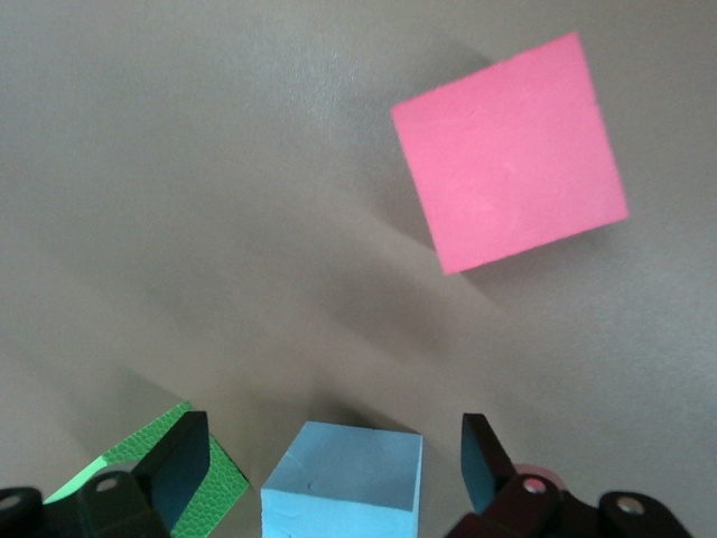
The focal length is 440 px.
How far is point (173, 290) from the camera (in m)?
0.237
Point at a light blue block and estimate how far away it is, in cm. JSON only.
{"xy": [342, 493], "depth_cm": 17.2}
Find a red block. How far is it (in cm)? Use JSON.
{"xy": [510, 151], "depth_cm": 13.8}
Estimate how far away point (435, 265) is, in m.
0.207
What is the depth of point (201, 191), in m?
0.225
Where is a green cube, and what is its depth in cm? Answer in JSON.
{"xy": [216, 489], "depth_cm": 22.1}
